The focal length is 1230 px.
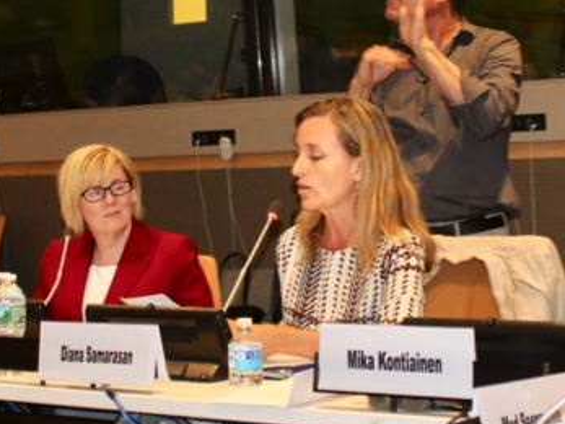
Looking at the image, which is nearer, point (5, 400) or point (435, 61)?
point (5, 400)

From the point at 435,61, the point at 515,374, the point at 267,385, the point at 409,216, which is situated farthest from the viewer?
the point at 435,61

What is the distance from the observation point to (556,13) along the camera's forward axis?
4.79 m

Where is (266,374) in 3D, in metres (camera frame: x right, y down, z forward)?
(-0.03, 0.30, 2.33)

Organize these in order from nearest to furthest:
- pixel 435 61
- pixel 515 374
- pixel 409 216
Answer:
pixel 515 374, pixel 409 216, pixel 435 61

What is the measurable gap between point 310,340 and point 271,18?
307 centimetres

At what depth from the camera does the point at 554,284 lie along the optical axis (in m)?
2.60

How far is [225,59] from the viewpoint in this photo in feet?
17.9

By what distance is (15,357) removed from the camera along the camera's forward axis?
2.39 metres

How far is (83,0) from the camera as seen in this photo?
6.00 meters

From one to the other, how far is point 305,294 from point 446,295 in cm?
30

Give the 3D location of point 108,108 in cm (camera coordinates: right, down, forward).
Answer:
(-79, -47, 572)

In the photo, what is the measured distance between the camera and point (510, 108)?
3.22 meters

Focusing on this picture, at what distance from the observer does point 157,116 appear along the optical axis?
18.0 ft

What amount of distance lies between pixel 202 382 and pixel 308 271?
0.48 metres

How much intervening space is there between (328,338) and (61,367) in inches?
21.9

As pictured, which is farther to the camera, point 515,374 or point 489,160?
point 489,160

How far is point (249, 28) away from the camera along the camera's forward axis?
5.34 metres

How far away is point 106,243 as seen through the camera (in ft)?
9.96

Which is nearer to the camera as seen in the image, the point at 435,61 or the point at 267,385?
the point at 267,385

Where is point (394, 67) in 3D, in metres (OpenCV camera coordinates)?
(0.31, -0.39, 3.34)

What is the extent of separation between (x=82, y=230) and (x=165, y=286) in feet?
1.02

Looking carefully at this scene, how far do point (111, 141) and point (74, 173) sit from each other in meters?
2.70
